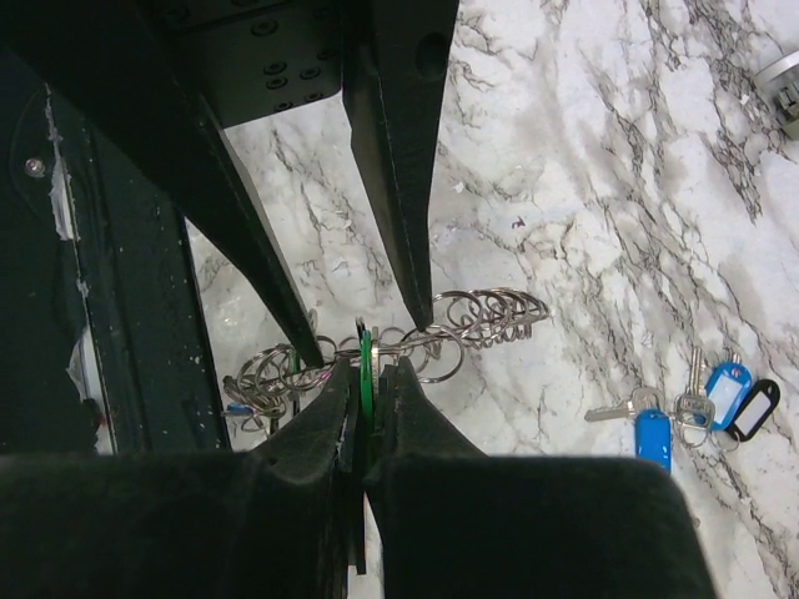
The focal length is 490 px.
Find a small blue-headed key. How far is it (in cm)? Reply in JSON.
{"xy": [653, 424], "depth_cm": 31.1}
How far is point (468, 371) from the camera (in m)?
0.310
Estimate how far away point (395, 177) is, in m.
0.117
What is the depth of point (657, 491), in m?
0.031
